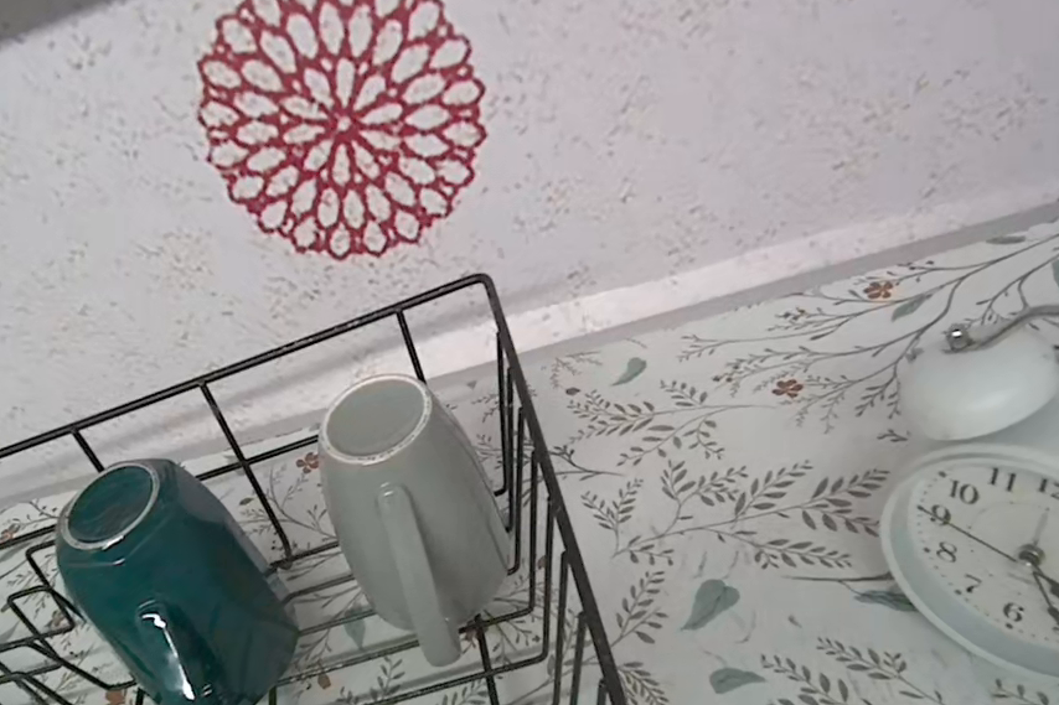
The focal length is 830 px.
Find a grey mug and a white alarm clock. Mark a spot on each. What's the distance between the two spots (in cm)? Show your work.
Grey mug: pixel (412, 512), depth ≈ 36.0 cm
White alarm clock: pixel (1042, 558), depth ≈ 30.6 cm
Offset in the image plane ≈ 23.2 cm
Depth offset = 36.0 − 30.6 = 5.4 cm
Total distance = √(offset in the image plane² + depth offset²) = √(23.2² + 5.4²) = 23.8 cm
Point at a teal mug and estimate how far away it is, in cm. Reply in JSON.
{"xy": [176, 597], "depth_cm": 37.6}
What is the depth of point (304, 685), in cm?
44.9
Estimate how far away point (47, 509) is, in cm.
62.4
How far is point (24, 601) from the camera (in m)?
0.565
